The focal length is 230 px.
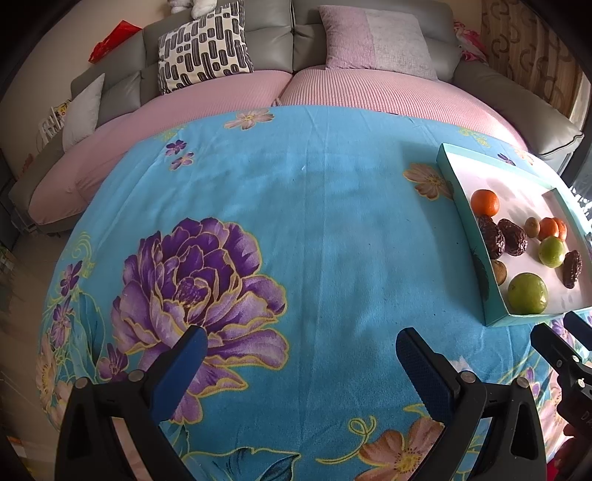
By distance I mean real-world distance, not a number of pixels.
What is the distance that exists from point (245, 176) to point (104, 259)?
20.4 cm

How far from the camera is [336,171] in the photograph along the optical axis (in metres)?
0.249

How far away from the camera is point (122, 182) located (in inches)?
10.90

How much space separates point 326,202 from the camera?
0.725 ft

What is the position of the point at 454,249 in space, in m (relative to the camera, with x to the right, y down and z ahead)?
(0.148, -0.011, 0.182)

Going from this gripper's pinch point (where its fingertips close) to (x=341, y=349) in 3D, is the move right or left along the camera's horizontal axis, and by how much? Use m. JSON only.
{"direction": "right", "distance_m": 0.029}

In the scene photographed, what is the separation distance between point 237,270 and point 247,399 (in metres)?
0.103

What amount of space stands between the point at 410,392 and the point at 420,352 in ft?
0.238

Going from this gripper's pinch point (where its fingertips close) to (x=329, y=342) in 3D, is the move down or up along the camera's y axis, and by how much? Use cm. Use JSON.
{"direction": "down", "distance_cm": 2.2}

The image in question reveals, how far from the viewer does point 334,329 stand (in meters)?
0.156

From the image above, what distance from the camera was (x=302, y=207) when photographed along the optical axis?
21.9 cm

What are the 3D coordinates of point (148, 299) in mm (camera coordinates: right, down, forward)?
(-139, 35, 173)

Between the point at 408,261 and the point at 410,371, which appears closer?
the point at 410,371

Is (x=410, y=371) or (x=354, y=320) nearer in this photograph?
(x=410, y=371)

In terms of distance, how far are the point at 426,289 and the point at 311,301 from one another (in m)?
0.095

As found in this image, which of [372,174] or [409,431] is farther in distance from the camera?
[372,174]

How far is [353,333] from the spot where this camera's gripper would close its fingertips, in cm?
4.7

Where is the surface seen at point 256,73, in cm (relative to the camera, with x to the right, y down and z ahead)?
(-16.2, -69.2, 61.3)

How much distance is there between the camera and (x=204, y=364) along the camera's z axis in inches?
5.77

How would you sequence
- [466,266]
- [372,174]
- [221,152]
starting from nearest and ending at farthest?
1. [466,266]
2. [372,174]
3. [221,152]

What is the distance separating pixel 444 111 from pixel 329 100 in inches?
11.04

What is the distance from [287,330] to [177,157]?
314 millimetres

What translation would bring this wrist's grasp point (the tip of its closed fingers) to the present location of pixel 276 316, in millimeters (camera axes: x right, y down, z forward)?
(-17, 6, 34)

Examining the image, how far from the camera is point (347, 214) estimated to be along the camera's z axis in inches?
8.31

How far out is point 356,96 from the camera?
40.0cm

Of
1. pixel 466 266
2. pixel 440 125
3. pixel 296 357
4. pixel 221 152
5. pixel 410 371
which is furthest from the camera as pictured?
pixel 440 125

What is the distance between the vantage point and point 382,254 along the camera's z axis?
0.185 metres
